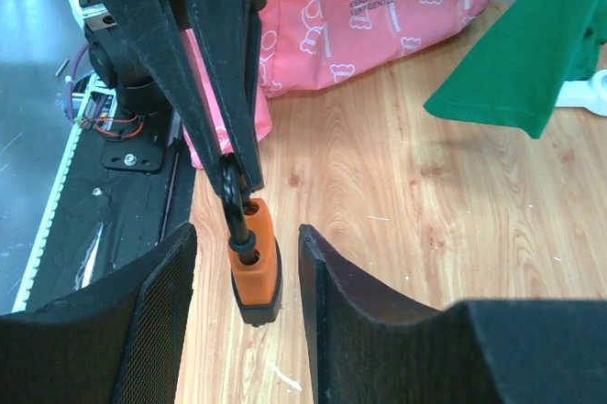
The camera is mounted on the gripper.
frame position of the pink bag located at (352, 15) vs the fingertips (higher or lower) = higher
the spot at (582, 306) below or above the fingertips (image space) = below
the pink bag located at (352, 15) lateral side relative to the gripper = right
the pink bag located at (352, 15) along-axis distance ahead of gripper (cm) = 39
